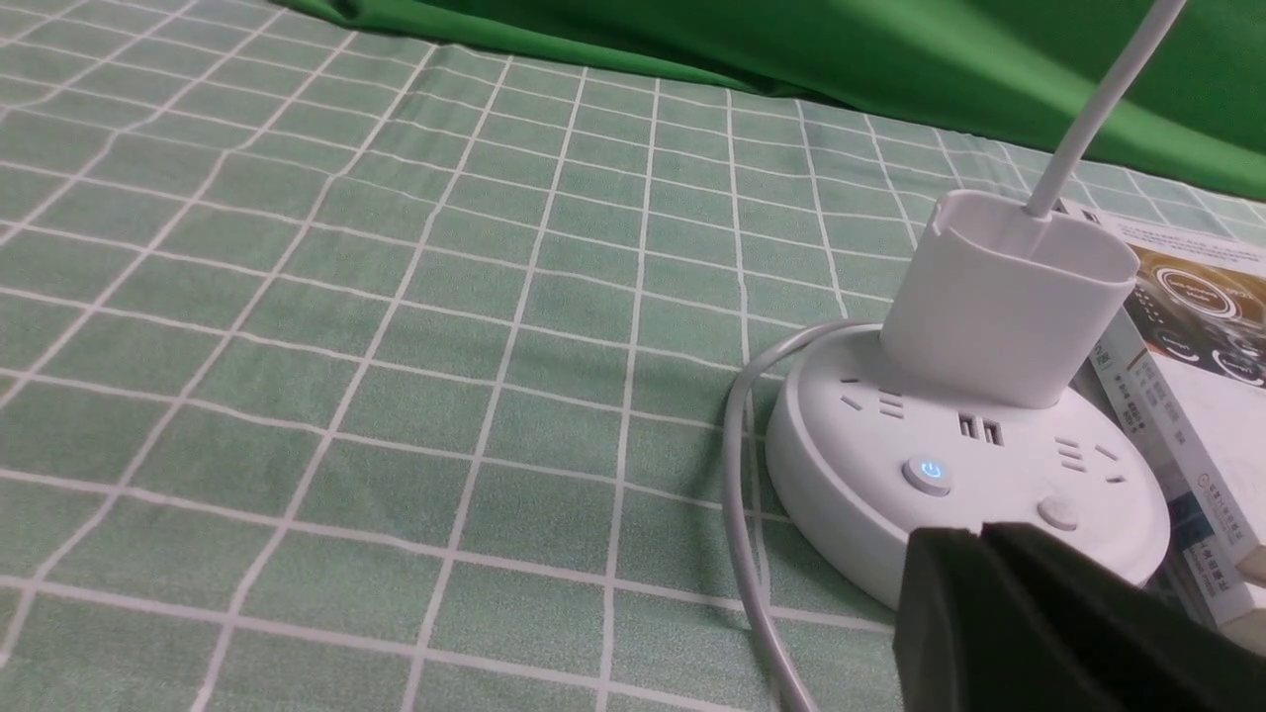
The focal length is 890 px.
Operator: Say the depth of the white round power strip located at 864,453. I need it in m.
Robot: 0.289 metres.
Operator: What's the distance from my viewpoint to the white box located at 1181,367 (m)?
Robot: 0.351 metres.
